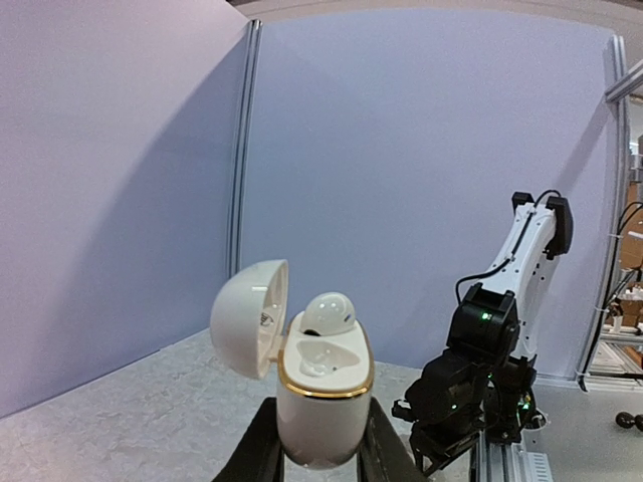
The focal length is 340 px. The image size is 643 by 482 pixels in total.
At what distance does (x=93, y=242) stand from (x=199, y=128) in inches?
15.78

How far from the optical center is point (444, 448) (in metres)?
0.358

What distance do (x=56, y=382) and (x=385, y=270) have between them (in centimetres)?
79.1

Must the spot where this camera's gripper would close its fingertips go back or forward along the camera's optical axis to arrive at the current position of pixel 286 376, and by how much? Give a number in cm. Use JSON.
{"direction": "back", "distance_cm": 1.8}

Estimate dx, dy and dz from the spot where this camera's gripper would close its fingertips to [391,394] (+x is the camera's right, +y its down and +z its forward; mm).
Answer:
(153, 281, 566)

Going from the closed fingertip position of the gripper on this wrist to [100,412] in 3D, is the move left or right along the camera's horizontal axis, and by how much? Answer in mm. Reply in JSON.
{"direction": "left", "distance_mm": 384}

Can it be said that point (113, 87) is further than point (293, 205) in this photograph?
No

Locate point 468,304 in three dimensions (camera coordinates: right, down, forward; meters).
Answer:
(0.186, 0.085, 0.390)

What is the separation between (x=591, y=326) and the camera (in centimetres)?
64.1

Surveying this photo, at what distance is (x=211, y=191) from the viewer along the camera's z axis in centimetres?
90.0

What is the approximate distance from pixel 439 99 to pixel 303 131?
370 millimetres

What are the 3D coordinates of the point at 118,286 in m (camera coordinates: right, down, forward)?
(-0.425, 0.108, 0.636)

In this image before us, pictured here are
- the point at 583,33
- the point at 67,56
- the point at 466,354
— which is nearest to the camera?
the point at 466,354

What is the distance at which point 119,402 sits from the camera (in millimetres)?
507

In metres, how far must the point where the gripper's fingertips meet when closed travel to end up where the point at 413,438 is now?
0.413

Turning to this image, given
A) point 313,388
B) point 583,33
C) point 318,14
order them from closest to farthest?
point 313,388 < point 583,33 < point 318,14

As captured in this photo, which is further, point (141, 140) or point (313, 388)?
point (141, 140)

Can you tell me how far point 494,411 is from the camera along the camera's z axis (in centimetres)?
52.2

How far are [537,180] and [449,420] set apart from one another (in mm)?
592

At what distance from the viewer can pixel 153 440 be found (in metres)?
0.434

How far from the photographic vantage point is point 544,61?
0.643 metres

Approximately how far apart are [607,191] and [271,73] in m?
0.964

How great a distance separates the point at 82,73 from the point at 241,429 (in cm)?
69.7

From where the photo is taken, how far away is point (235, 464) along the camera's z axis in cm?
6.1

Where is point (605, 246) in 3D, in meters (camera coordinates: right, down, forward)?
(0.690, 0.025, 0.622)

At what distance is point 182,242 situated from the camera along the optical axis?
32.13 inches

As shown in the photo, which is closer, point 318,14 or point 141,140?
point 141,140
